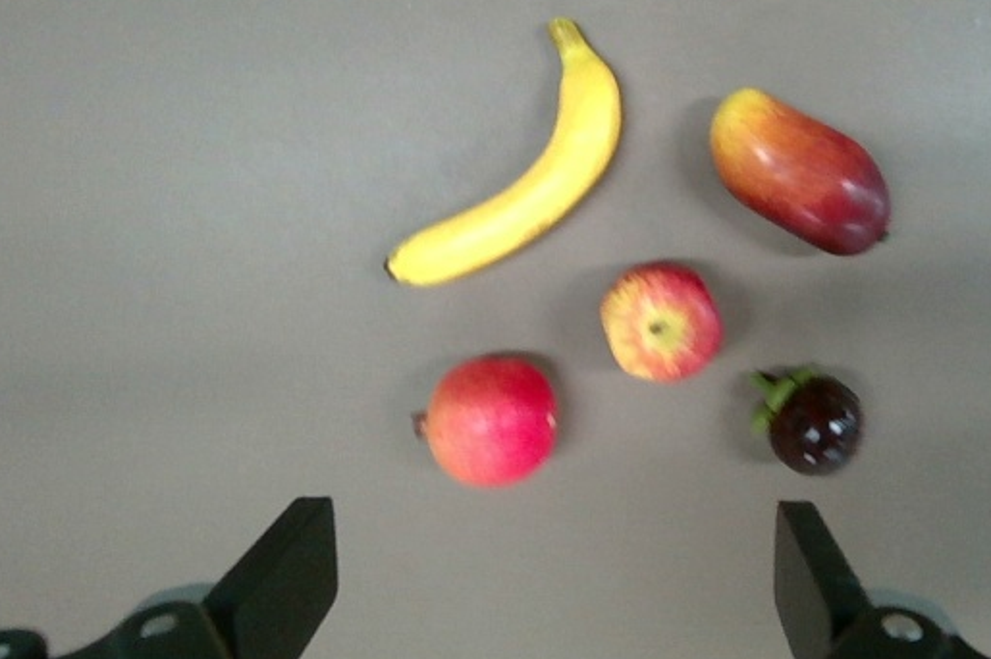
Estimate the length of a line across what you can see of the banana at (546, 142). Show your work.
Physical size ≈ 16.3 cm
Opposite edges: (451, 281), (603, 60)
Apparent size = √((603 − 451)² + (281 − 60)²) = 268 px
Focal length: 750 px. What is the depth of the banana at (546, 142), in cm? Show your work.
Distance from the camera = focal length × physical size ÷ apparent size = 750 × 16.3 ÷ 268 = 45.6 cm
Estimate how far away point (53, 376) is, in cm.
50.2
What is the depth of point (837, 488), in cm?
49.6
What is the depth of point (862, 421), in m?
0.452
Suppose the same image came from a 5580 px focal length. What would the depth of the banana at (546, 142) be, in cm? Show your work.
Distance from the camera = focal length × physical size ÷ apparent size = 5580 × 16.3 ÷ 268 = 339.4 cm
